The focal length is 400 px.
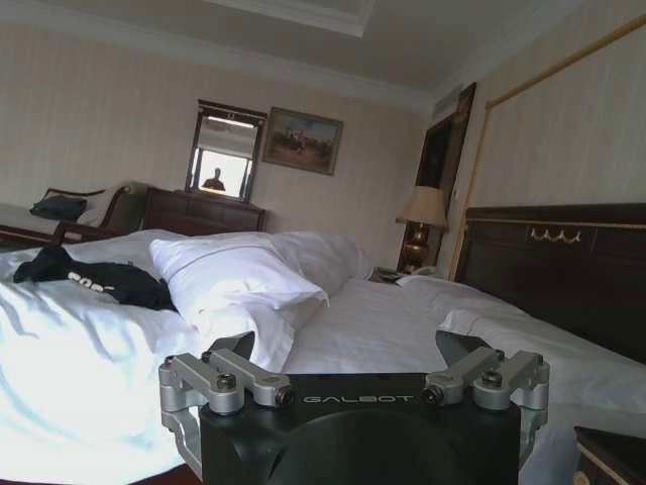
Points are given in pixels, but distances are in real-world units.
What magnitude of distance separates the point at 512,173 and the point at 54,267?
7.743 ft

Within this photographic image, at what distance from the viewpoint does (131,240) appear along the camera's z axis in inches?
77.08

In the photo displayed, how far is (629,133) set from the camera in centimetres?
156.3

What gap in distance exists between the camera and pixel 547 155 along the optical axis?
207.8cm

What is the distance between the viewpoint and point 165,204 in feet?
12.68

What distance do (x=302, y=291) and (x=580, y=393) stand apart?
0.79 metres

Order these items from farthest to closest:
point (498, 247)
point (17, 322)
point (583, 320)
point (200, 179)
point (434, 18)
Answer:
point (200, 179)
point (434, 18)
point (498, 247)
point (583, 320)
point (17, 322)

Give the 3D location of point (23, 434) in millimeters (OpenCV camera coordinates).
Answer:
(-556, 347, 732)

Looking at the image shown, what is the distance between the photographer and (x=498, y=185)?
2.55 metres

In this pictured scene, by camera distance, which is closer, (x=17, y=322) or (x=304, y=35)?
(x=17, y=322)

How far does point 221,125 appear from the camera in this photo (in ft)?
13.93

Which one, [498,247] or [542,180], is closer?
[542,180]

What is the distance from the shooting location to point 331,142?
4377 millimetres

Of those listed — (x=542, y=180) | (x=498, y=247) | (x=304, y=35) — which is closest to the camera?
(x=542, y=180)

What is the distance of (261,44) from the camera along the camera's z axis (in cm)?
394.5

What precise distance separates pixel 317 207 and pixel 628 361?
350.3cm

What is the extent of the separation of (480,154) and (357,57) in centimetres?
167.8

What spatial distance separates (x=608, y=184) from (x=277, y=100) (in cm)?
343.6

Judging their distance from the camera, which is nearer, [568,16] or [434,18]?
[568,16]

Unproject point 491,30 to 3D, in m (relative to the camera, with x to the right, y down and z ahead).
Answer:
(1.224, -1.590, 2.893)

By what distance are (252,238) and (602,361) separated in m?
1.02

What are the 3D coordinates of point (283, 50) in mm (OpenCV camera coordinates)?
(-413, -1990, 3987)

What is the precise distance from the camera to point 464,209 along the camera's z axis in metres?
2.96
